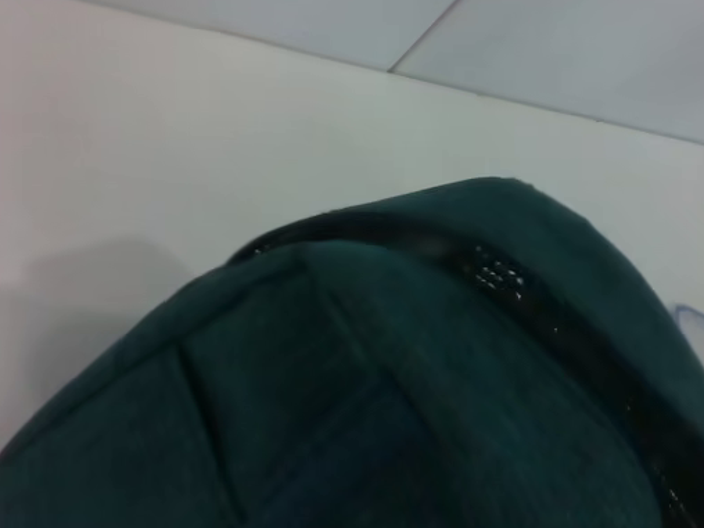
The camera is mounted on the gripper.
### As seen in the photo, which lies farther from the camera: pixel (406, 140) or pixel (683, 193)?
pixel (683, 193)

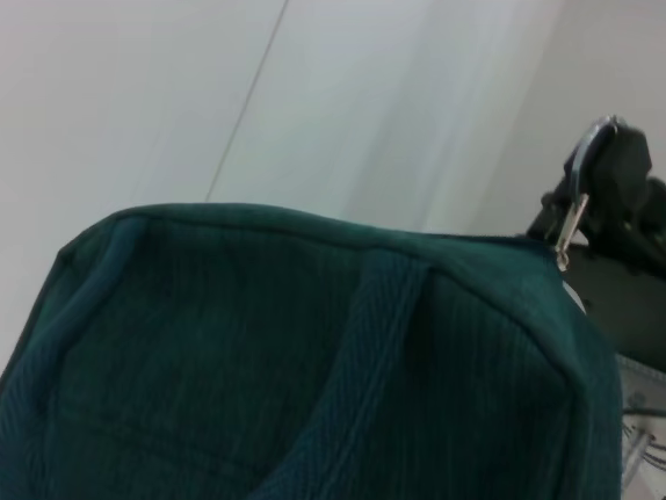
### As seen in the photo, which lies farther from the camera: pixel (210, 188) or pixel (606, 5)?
pixel (606, 5)

